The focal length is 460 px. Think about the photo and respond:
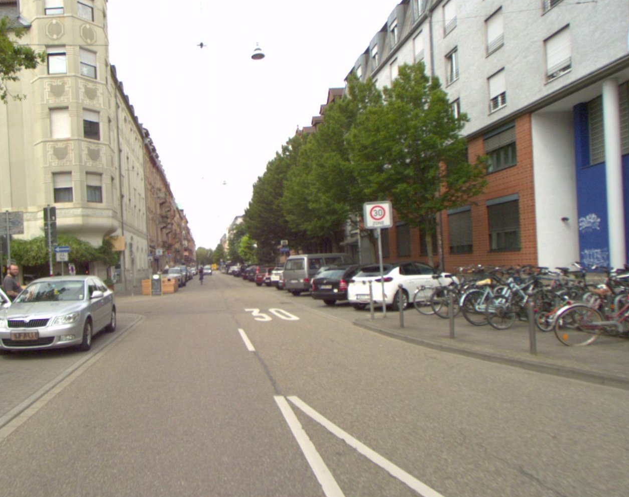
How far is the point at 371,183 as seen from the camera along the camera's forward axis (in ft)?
79.0

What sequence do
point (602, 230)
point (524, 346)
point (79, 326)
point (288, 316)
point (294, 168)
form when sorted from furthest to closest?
point (294, 168)
point (602, 230)
point (288, 316)
point (524, 346)
point (79, 326)

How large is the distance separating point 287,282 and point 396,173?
6.86 meters

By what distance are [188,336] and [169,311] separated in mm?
6566

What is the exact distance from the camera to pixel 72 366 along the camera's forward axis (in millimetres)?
7089

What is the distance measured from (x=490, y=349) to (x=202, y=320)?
26.2ft

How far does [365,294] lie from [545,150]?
1229 centimetres

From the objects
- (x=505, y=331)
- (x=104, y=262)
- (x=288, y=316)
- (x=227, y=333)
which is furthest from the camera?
(x=104, y=262)

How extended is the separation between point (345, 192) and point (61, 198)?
17761 millimetres

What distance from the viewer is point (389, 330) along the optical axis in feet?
35.0

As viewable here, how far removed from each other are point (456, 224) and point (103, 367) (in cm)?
2399

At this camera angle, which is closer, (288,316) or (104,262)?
(288,316)

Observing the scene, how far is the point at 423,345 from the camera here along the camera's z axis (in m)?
9.04

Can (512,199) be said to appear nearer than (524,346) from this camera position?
No

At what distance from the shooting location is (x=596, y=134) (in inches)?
840

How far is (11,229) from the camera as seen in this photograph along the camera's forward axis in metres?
12.7

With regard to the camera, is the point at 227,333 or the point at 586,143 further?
the point at 586,143

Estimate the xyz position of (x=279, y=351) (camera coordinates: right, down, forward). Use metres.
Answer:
(-0.75, 1.93, 8.56)

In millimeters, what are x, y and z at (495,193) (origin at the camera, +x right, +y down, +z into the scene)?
(7949, -2500, 24477)

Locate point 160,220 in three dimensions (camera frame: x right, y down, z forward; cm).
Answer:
(-2100, -386, 5848)

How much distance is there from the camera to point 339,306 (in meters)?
17.1

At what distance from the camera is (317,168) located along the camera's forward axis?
29199 mm

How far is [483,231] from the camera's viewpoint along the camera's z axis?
83.8 feet
